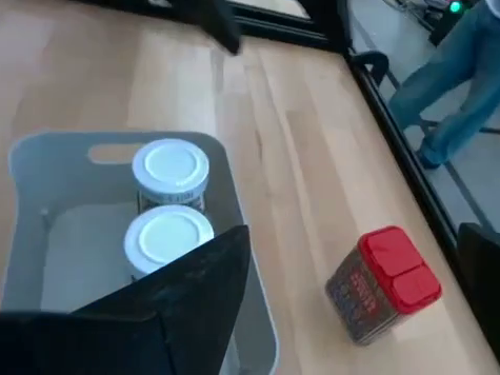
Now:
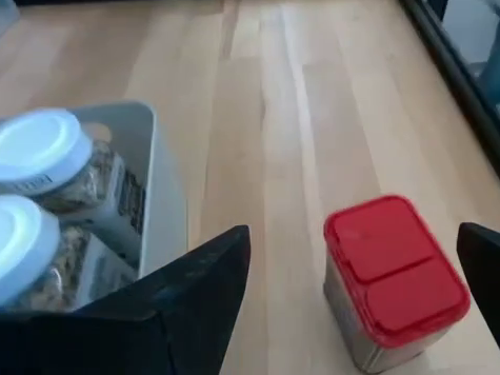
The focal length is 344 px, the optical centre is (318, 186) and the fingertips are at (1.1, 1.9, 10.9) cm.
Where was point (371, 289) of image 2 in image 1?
[394, 281]
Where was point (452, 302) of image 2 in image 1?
[433, 291]
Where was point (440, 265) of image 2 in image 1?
[426, 269]
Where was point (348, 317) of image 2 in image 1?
[355, 305]
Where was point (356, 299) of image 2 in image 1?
[385, 287]
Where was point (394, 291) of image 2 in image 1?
[406, 283]
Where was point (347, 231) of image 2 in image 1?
[376, 246]
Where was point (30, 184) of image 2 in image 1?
[180, 197]
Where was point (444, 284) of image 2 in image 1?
[429, 280]
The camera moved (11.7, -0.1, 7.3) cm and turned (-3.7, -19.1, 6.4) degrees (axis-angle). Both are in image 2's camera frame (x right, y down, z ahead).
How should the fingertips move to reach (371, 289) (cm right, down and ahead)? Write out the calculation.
Same point in image 1: (394, 281)
Lens distortion: small
Without the rotation = (394, 281) rotated by (3.7, 19.1, -6.4) degrees = (538, 252)
Parallax in x = 538 - 371 = 167 px
Pixels from centre = 538 - 318 = 220 px
Depth = (focal length * move right - pixels from centre * move ahead) / parallax = (344 * 11.7 - 220 * 7.3) / 167 = (4024.8 - 1606) / 167 = 2418.8 / 167 = 14.5 cm
Right of the camera = (x - centre x) * depth / focal length = (371 - 318) * 14.5 / 344 = 2.2 cm
Down from the camera = (y - centre y) * depth / focal length = (289 - 186) * 14.5 / 344 = 4.3 cm
Offset = (right, down, depth) - fingertips = (2.2, 4.3, 14.5) - (1.1, 1.9, 10.9) = (1.1, 2.4, 3.6) cm
Between the fingers? no
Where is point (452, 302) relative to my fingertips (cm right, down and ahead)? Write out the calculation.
Same point in image 1: (433, 291)
Lens distortion: small
Without the rotation = (433, 291) rotated by (3.7, 19.1, -6.4) degrees = (592, 262)
Parallax in x = 592 - 452 = 140 px
Pixels from centre = 592 - 318 = 274 px
Depth = (focal length * move right - pixels from centre * move ahead) / parallax = (344 * 11.7 - 274 * 7.3) / 140 = (4024.8 - 2000.2) / 140 = 2024.6 / 140 = 14.5 cm
Right of the camera = (x - centre x) * depth / focal length = (452 - 318) * 14.5 / 344 = 5.6 cm
Down from the camera = (y - centre y) * depth / focal length = (302 - 186) * 14.5 / 344 = 4.9 cm
Offset = (right, down, depth) - fingertips = (5.6, 4.9, 14.5) - (1.1, 1.9, 10.9) = (4.5, 3.0, 3.6) cm
Between the fingers? no
